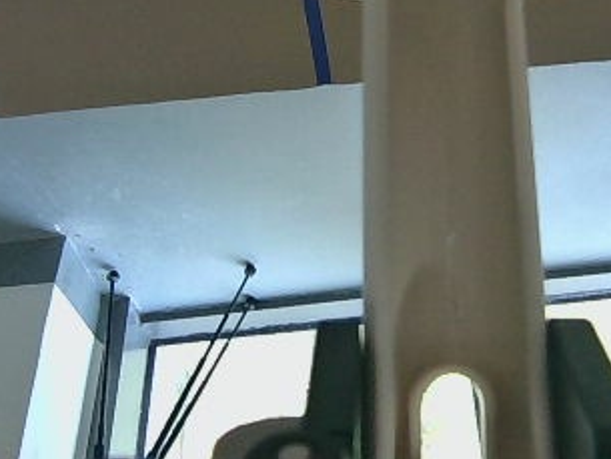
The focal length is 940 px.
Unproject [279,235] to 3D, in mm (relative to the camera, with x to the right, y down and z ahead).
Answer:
(-54, 12, 2016)

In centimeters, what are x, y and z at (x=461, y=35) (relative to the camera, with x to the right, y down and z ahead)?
(2.7, -3.4, 15.8)

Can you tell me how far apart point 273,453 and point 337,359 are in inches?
1.23

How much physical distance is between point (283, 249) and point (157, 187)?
32.4cm

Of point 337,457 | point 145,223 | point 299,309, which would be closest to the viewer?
point 337,457

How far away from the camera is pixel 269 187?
1.889 metres

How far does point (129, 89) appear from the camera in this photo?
25.41 inches

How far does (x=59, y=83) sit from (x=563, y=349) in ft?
1.823

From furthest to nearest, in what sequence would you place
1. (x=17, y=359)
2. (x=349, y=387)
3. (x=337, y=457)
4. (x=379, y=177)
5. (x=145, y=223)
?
(x=145, y=223) → (x=17, y=359) → (x=379, y=177) → (x=349, y=387) → (x=337, y=457)

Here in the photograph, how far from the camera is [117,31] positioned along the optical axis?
0.605 metres

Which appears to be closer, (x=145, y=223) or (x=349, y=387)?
(x=349, y=387)

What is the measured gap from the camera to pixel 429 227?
15.0 centimetres

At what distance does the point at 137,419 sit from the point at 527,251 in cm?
209.7

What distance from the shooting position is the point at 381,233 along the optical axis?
5.98 inches

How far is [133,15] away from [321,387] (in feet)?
1.644

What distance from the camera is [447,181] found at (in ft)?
0.498

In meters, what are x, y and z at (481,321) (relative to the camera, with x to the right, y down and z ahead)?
(0.027, 0.014, 0.145)

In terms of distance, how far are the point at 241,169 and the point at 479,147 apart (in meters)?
1.707

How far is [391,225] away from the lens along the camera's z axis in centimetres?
15.1

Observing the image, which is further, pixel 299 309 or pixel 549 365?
pixel 299 309

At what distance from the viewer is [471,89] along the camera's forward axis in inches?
6.13

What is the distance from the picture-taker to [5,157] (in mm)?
1818

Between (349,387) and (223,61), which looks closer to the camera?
(349,387)
